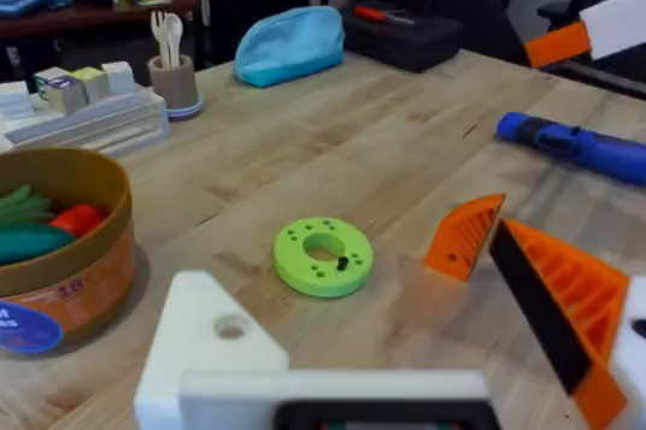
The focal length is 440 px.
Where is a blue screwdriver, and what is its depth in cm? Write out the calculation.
Location: (589, 151)
Edges: (582, 166), (591, 130)
Size in the image = √((591 − 582)² + (166 − 130)²) = 37 px
True size ≈ 4.5 cm
Depth = focal length × true size ÷ size in the image = 440 × 4.5 ÷ 37 = 53.5 cm
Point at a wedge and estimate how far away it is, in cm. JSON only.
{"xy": [467, 239], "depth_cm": 36.9}
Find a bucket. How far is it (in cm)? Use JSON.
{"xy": [18, 254], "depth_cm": 26.3}
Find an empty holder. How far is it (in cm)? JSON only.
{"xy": [84, 123], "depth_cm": 49.7}
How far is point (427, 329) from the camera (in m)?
0.350
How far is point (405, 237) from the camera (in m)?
0.436
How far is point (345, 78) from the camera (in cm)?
74.6
